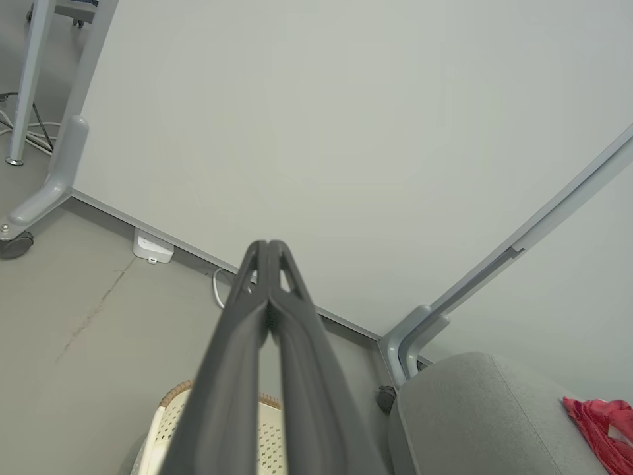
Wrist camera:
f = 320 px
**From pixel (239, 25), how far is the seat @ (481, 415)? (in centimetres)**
78.0

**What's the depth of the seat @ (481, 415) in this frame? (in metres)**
0.584

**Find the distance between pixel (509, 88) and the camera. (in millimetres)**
629

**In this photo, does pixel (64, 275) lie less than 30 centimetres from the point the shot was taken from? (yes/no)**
no

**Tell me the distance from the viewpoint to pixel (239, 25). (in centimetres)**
52.3

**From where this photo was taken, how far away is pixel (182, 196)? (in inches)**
26.9

